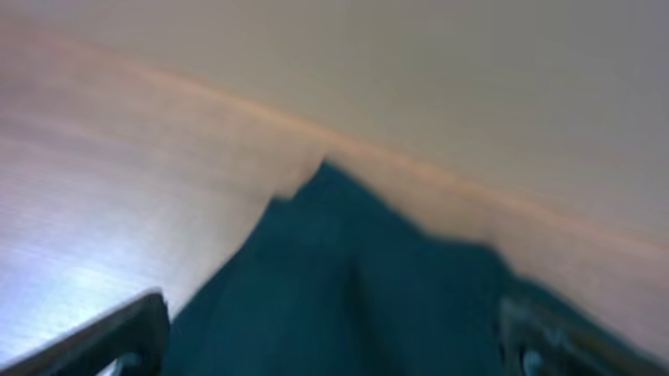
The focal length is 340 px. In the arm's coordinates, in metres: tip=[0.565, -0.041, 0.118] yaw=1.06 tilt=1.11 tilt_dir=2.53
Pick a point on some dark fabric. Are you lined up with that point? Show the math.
Dark fabric: at (345, 296)
Where the gripper would land if lowered straight down: (288, 375)
Error right in the image ~ 0.034 m
Error up in the image ~ 0.050 m
Image right, in the arm's axes = (cos(yaw), sin(yaw)) = (cos(1.06), sin(1.06)) = (0.489, 0.872)
Image up, in the arm's axes = (-sin(yaw), cos(yaw)) = (-0.872, 0.489)
Move = error right * image right + error up * image up = 0.034 * (0.489, 0.872) + 0.050 * (-0.872, 0.489) = (-0.027, 0.054) m
New position = tip + move = (0.565, -0.041) + (-0.027, 0.054) = (0.538, 0.013) m
Length of the move = sqrt((-0.027)**2 + 0.054**2) = 0.060 m
Lined up (within 0.02 m)? 0.060 >= 0.02, so no
